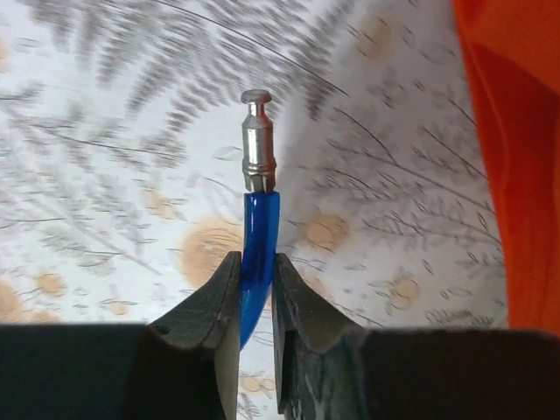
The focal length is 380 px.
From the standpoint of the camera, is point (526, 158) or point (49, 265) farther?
point (49, 265)

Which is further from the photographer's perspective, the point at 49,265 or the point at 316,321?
the point at 49,265

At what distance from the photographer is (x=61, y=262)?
21.5 cm

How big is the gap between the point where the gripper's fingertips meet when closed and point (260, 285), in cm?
1.3

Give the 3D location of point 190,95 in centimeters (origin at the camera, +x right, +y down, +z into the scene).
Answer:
(-3.9, -5.0, 16.4)

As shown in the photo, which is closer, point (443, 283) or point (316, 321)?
point (316, 321)

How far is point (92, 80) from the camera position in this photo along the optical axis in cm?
17.1

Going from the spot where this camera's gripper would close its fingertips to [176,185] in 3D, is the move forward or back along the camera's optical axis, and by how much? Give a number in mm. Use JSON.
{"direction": "forward", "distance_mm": 32}

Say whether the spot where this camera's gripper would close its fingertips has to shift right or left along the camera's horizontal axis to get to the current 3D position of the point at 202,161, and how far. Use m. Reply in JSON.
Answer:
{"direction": "left", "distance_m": 0.027}

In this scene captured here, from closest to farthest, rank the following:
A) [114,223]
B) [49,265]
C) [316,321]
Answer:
1. [316,321]
2. [114,223]
3. [49,265]

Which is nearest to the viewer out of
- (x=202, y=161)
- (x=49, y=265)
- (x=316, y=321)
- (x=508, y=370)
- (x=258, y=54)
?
(x=508, y=370)

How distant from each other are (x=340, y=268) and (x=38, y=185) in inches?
6.56

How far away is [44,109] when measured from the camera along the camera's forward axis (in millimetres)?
182

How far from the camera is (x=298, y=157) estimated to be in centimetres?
16.3

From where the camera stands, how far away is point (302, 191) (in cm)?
16.8

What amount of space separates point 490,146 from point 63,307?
245 millimetres

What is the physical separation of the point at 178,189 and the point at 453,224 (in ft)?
0.405

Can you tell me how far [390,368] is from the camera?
0.032 meters

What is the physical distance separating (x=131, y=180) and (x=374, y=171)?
0.116m

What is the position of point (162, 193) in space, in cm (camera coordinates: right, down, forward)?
(-5.8, -0.8, 18.4)

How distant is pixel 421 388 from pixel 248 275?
0.108 m

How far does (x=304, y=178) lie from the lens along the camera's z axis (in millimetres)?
166

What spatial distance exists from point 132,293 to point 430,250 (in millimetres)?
159

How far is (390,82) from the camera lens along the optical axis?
14.6 cm

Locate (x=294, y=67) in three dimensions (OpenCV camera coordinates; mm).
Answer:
(5, -56, 151)

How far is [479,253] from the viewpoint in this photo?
0.161 meters

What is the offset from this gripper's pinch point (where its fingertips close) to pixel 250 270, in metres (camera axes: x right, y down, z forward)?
(-0.002, 0.002, -0.013)
